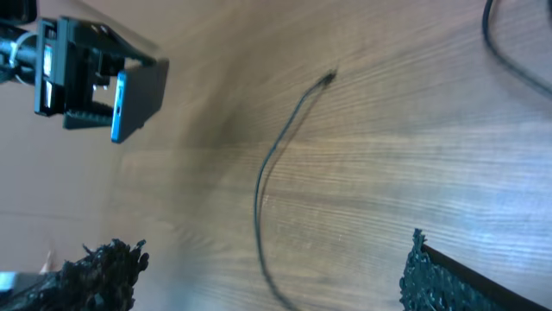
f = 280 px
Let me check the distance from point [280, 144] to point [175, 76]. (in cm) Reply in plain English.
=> A string stretched from point [280, 144] to point [175, 76] would measure 50.7cm.
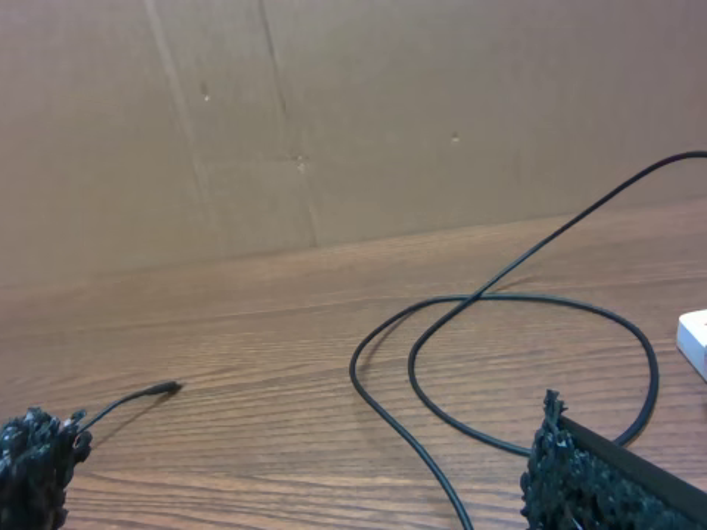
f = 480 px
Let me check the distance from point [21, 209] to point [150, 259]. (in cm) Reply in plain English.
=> A string stretched from point [21, 209] to point [150, 259] would measure 22.4cm.
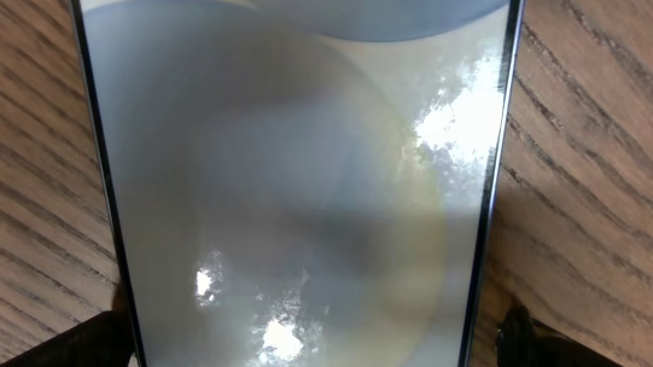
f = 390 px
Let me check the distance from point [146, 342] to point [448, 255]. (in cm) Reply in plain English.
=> A string stretched from point [146, 342] to point [448, 255] would measure 7.6cm.
